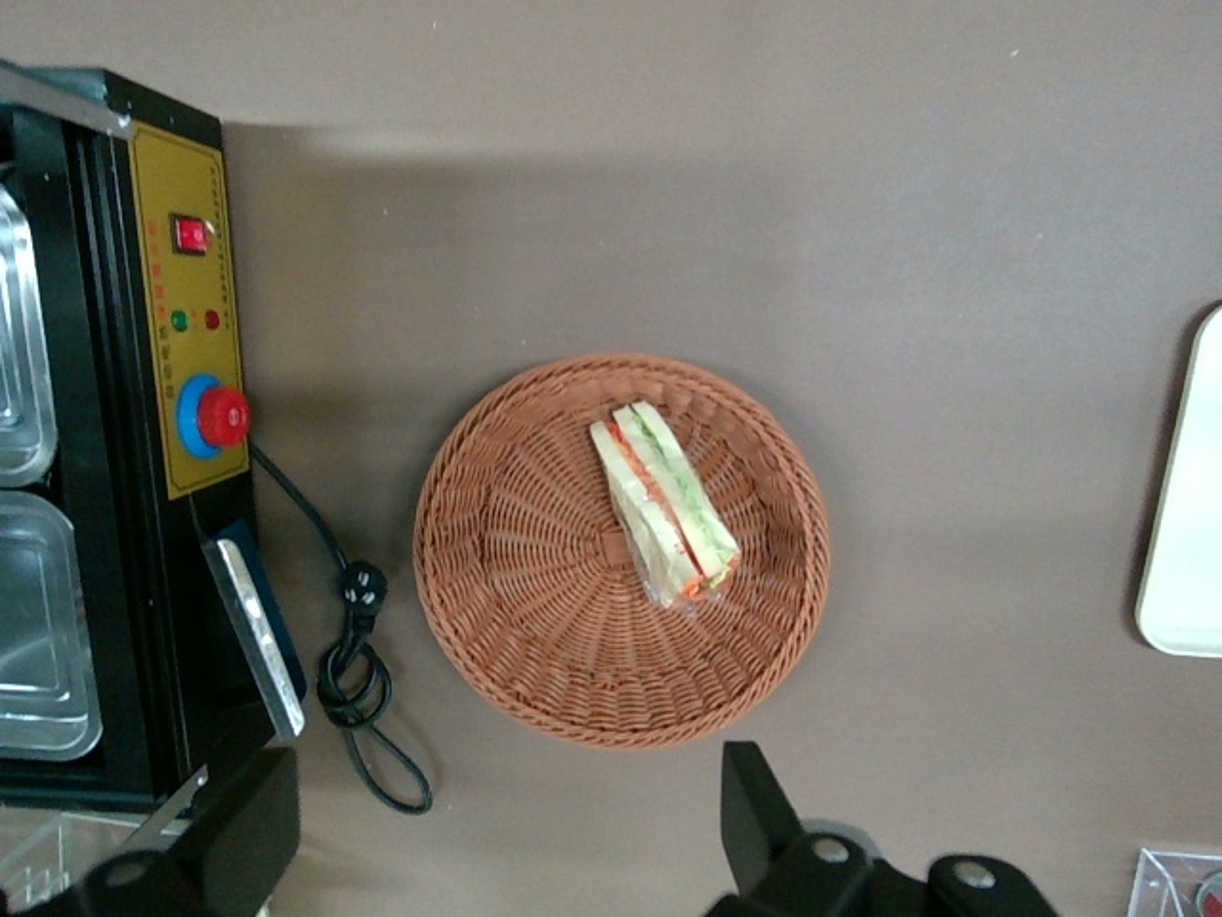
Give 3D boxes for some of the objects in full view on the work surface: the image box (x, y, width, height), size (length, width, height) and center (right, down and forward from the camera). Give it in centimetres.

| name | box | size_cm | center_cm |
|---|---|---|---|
| black power cord | [248, 441, 185, 375] | [32.1, 8.2, 3.1] | [-21.0, 14.0, 59.5] |

